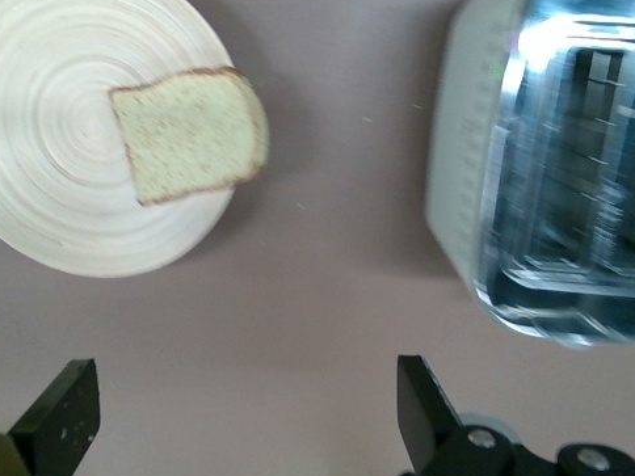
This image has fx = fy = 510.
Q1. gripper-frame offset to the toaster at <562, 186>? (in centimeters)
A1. 20.9 right, 3.4 up, 19.1 forward

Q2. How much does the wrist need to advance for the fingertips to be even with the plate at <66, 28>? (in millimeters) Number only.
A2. 331

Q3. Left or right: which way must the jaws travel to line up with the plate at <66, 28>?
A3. left

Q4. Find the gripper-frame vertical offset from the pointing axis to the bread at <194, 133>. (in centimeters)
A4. 6.9 up

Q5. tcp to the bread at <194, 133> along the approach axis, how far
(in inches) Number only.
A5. 11.8

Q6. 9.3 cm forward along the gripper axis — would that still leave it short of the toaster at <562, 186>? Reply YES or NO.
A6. YES

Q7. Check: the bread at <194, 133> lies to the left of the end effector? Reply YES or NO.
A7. YES

